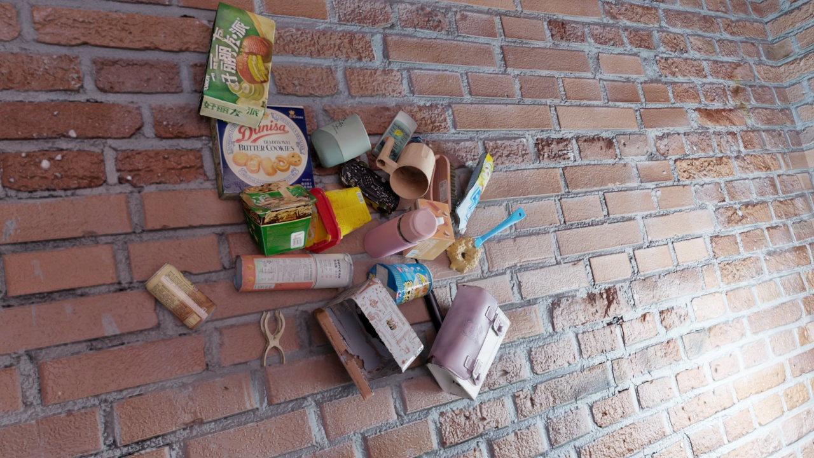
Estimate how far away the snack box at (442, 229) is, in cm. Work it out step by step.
Opposite edges: (428, 199), (428, 260)
Actual size parallel to the image plane ≈ 12.9 cm
Size in pixels = 260 − 199 = 61 px
Focal length ≈ 580 px
Distance from the camera = focal length × actual size ÷ size in pixels = 580 × 12.9 ÷ 61 = 122.7 cm
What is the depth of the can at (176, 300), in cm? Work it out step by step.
Opposite edges: (155, 272), (206, 320)
Actual size parallel to the image plane ≈ 12.0 cm
Size in pixels = √((206 − 155)² + (320 − 272)²) = 70 px
Distance from the camera = focal length × actual size ÷ size in pixels = 580 × 12.0 ÷ 70 = 99.4 cm
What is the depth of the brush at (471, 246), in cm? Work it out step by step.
Opposite edges: (457, 271), (521, 207)
Actual size parallel to the image plane ≈ 21.1 cm
Size in pixels = √((521 − 457)² + (271 − 207)²) = 91 px
Distance from the camera = focal length × actual size ÷ size in pixels = 580 × 21.1 ÷ 91 = 134.5 cm
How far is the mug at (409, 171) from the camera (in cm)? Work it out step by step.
Opposite edges: (409, 142), (409, 199)
Actual size parallel to the image plane ≈ 12.1 cm
Size in pixels = 199 − 142 = 57 px
Distance from the camera = focal length × actual size ÷ size in pixels = 580 × 12.1 ÷ 57 = 123.1 cm
